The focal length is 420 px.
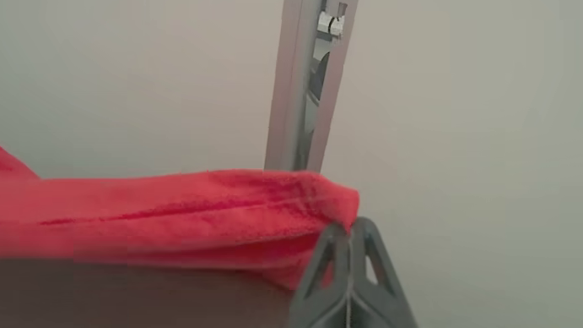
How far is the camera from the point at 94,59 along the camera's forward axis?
1.608 feet

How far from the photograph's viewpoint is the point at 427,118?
0.403 m

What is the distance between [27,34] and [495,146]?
52.1 centimetres

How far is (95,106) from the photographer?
0.510m

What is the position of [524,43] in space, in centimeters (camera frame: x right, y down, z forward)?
(20.4, -10.7, 35.1)

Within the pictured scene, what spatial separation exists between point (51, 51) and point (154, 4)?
0.478 feet

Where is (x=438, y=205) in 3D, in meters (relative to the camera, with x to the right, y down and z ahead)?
(0.157, 0.044, 0.431)

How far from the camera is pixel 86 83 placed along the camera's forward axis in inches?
19.78

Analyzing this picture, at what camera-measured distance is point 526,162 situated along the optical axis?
0.381 metres

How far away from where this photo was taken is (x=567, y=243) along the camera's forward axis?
15.64 inches

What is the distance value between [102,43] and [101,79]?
3.8cm

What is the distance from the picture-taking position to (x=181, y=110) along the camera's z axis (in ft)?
1.581

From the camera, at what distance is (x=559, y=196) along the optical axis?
38.0 centimetres

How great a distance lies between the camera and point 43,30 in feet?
1.637

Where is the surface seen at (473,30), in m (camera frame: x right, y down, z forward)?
(0.162, -0.120, 0.362)
